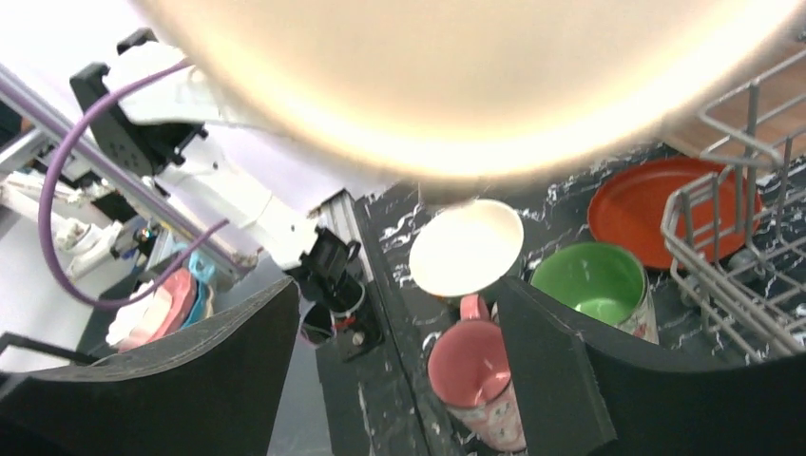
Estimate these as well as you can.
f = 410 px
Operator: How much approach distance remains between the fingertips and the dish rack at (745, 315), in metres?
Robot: 0.042 metres.
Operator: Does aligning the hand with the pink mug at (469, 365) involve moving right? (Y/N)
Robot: Y.
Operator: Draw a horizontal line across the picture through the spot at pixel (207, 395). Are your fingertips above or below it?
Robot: Above.
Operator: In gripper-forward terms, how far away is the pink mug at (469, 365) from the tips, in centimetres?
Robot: 7.6 centimetres.
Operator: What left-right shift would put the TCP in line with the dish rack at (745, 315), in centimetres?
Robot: 22.2 centimetres right.
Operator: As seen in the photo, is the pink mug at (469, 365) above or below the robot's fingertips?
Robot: Below.
